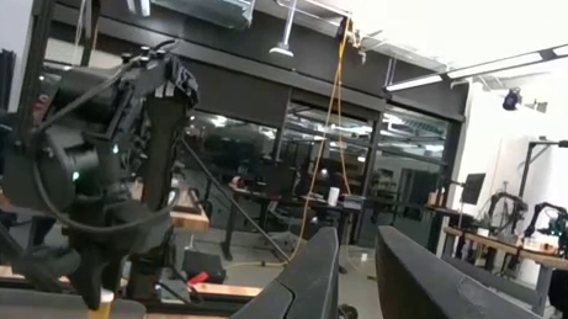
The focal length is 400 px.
[INFO] more distant: point (3, 309) or point (329, 89): Point (329, 89)
[INFO] range delta point (471, 203) minus point (511, 3): 0.8 meters
[INFO] farther from viewpoint point (264, 60) vs point (421, 276): Point (264, 60)
[INFO] Distance (point (99, 174), point (511, 3)): 4.0 meters
[INFO] depth at point (99, 174): 0.4 meters
[INFO] point (3, 309) / point (471, 203) distance: 4.4 meters
